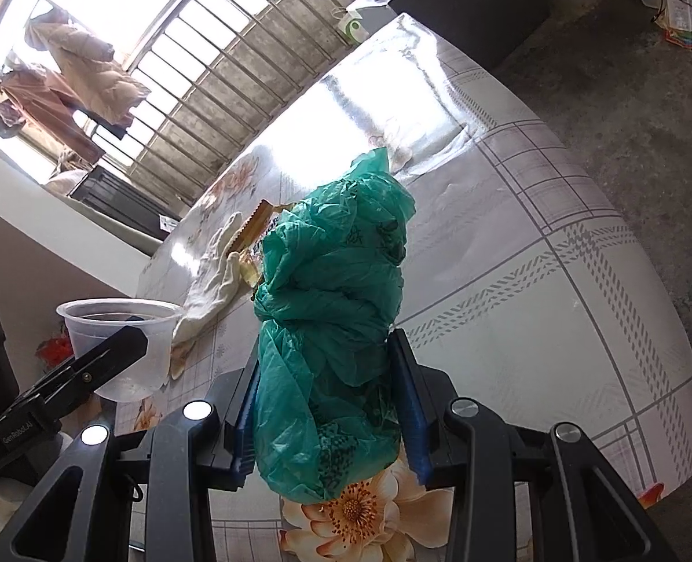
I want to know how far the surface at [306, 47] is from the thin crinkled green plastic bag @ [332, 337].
~2424 millimetres
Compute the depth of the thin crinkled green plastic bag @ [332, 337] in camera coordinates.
~101 millimetres
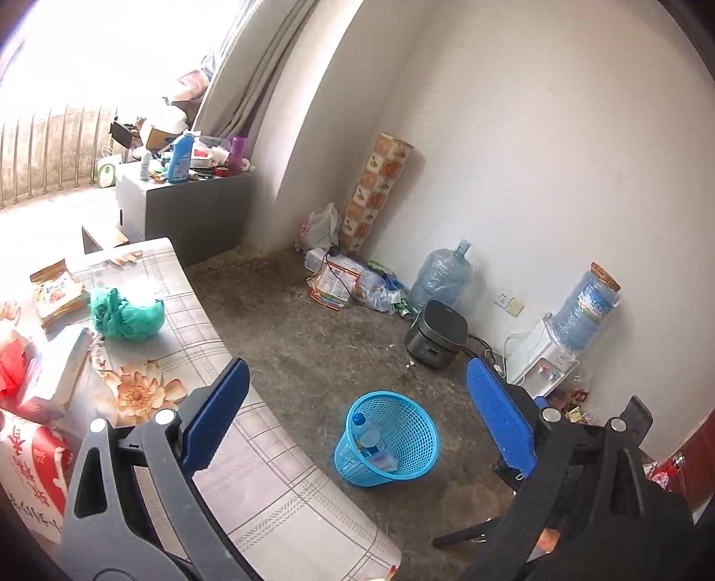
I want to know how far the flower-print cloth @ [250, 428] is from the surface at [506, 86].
~1728 millimetres
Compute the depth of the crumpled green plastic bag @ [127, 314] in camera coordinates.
~223 millimetres
